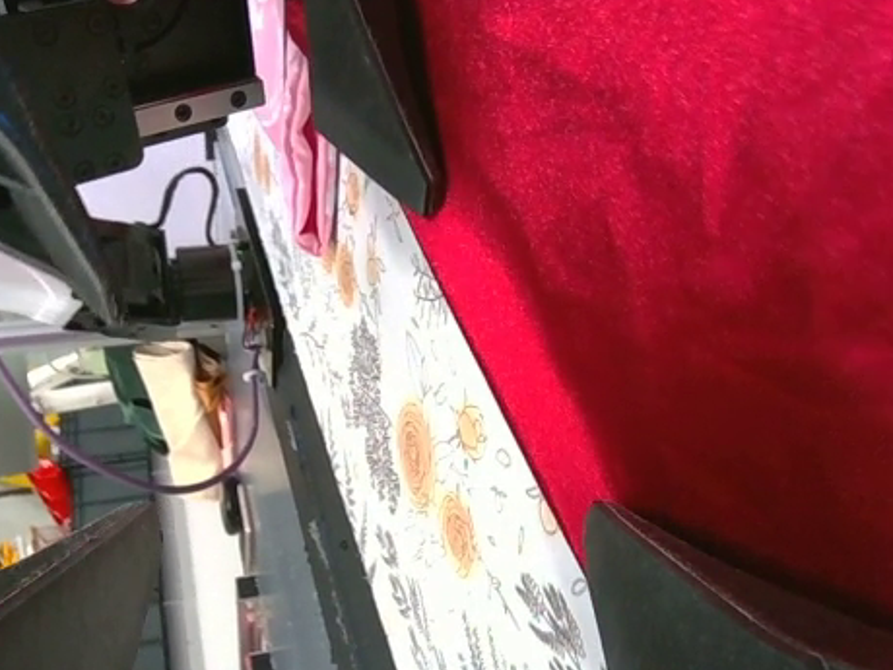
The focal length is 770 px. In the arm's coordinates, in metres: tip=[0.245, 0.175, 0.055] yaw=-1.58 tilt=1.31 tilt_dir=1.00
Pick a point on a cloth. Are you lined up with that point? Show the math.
Cloth: pixel (711, 247)
Where the gripper would land if lowered straight down: (583, 490)
Error right in the picture ≈ 0.030 m
Error up in the picture ≈ 0.054 m
Picture right, in the arm's axes = (cos(yaw), sin(yaw)) = (cos(-1.58), sin(-1.58)) = (-0.009, -1.000)
Picture up, in the arm's axes = (-sin(yaw), cos(yaw)) = (1.000, -0.009)
Move = error right × picture right + error up × picture up = 0.030 × (-0.009, -1.000) + 0.054 × (1.000, -0.009) = (0.054, -0.030) m
Target = tip + move = (0.245, 0.175) + (0.054, -0.030) = (0.299, 0.145) m
Distance to move = √(0.054² + (-0.030)²) = 0.062 m
Lined up (within 0.02 m)? 0.062 ≥ 0.02, so no
